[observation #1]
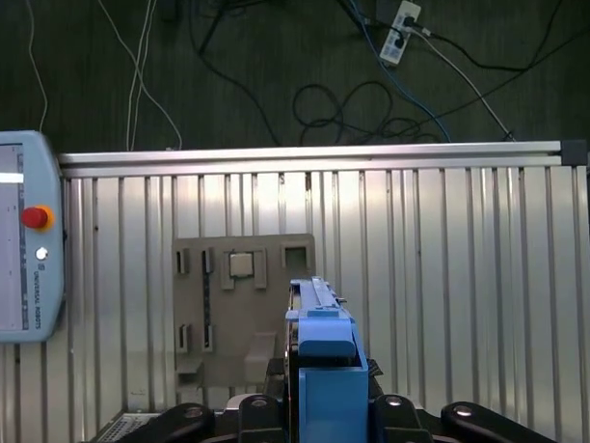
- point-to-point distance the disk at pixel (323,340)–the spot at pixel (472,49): 1631 mm
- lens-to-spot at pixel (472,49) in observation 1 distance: 1443 mm
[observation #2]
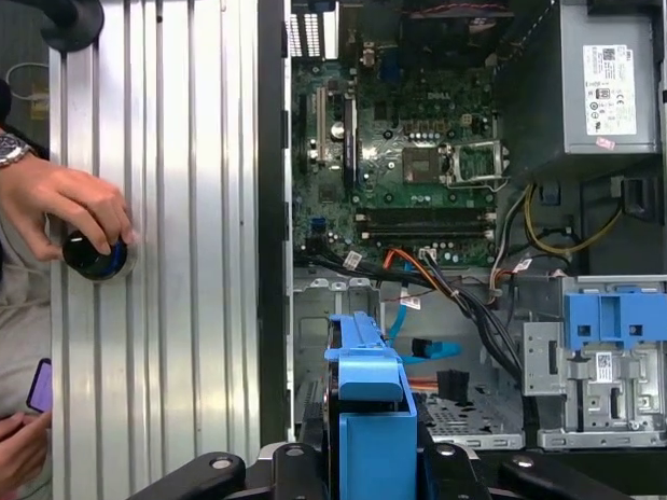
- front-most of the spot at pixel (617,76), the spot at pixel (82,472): The spot at pixel (617,76)
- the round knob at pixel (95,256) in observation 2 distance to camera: 468 mm
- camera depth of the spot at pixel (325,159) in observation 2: 498 mm
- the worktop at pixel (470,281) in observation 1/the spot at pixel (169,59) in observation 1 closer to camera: The worktop at pixel (470,281) in observation 1
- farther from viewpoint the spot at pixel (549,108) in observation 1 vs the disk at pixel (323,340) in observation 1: The spot at pixel (549,108) in observation 1
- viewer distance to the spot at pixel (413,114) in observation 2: 503 mm
